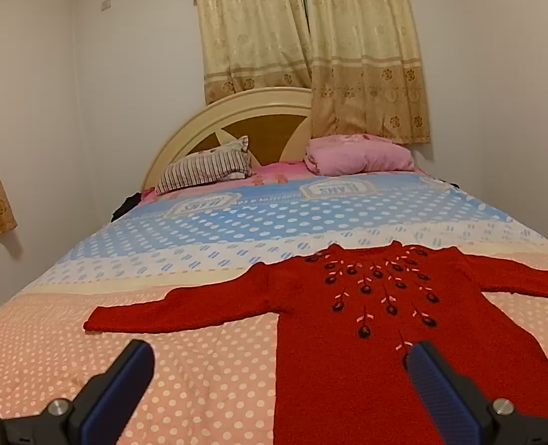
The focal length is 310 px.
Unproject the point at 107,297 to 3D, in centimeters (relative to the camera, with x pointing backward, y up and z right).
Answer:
(-60.2, -16.1, -37.9)

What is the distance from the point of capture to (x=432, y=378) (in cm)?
8.2

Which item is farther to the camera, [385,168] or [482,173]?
[482,173]

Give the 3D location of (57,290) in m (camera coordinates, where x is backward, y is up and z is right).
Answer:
(-0.662, -0.167, -0.592)

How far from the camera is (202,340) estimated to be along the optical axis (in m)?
0.44

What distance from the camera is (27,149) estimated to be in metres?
1.46

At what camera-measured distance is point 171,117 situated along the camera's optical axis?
2001mm

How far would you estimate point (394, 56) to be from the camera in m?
1.72

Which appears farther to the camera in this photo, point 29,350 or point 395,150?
point 395,150

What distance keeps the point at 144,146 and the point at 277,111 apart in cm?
100.1

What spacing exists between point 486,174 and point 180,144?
2.24 m

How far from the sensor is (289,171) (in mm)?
1702

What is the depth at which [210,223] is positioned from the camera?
1.01 m

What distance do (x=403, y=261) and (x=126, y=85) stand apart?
2.24 meters

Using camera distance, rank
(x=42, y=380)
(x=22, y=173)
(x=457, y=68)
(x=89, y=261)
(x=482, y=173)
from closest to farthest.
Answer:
1. (x=42, y=380)
2. (x=89, y=261)
3. (x=22, y=173)
4. (x=457, y=68)
5. (x=482, y=173)

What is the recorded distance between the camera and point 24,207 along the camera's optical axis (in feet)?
4.69

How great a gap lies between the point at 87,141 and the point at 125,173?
0.47 m

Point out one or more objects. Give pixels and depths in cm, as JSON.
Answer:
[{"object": "polka-dot bed", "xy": [188, 412], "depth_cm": 30.3}]
